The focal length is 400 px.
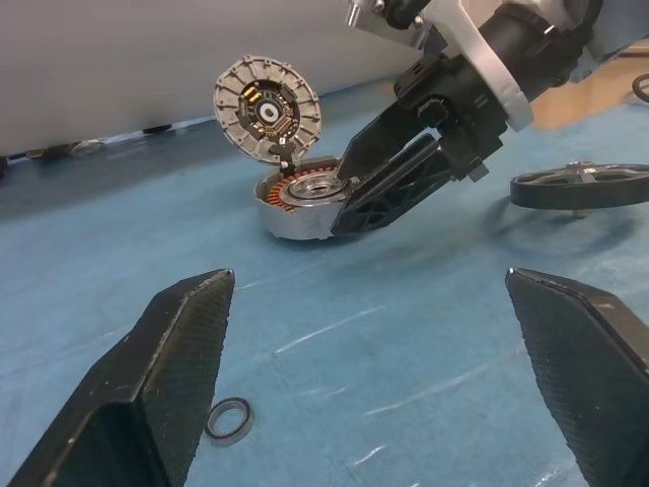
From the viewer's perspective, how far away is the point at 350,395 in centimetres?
16.6

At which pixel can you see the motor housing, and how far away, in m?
[300,201], 0.272 m

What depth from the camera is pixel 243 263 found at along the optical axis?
268mm

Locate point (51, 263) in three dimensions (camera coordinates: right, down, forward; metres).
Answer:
(-0.218, 0.011, 0.311)

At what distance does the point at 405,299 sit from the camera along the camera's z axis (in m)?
0.212

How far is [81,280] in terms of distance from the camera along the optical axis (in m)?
0.281

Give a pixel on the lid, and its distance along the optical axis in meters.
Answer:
(267, 109), 0.320 meters

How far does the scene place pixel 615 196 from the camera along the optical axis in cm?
21.8

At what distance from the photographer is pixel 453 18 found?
0.182 meters

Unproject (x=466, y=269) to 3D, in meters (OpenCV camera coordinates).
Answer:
(0.082, 0.012, 0.227)

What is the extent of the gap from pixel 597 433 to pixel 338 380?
0.378 feet

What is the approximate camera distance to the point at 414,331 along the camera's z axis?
0.192 meters

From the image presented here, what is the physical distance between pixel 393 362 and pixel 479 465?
54 millimetres

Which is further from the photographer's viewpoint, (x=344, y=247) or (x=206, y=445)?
(x=344, y=247)

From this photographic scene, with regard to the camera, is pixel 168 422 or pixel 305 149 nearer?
pixel 168 422

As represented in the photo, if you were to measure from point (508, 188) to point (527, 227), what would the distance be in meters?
0.058

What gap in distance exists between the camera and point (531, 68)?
19.7cm

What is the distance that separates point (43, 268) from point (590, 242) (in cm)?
38.7

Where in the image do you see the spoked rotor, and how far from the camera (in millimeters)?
(580, 186), 224 millimeters

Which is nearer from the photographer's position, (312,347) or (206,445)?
(206,445)
